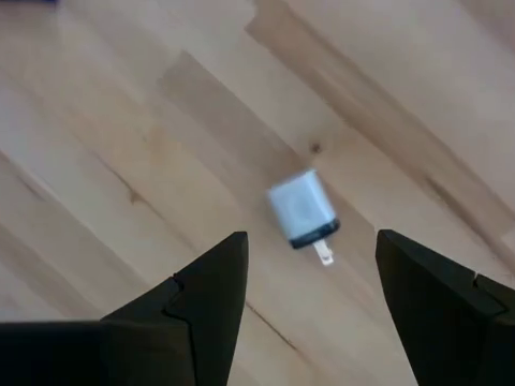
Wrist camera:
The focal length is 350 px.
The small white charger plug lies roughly 3 inches from the fingertips.
